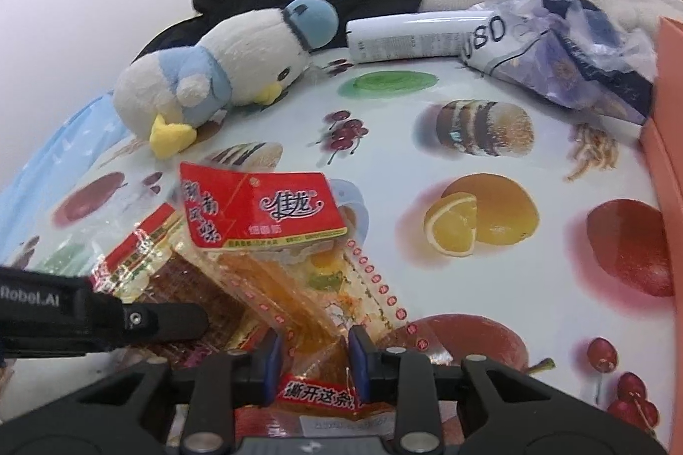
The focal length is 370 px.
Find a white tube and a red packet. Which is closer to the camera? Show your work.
White tube: pixel (421, 34), depth ≈ 36.2 cm
Red packet: pixel (245, 210), depth ≈ 15.5 cm
Compare the depths: 15.5 < 36.2
Answer: red packet
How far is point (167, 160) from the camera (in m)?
0.366
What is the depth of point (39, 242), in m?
0.326
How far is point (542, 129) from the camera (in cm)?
25.0
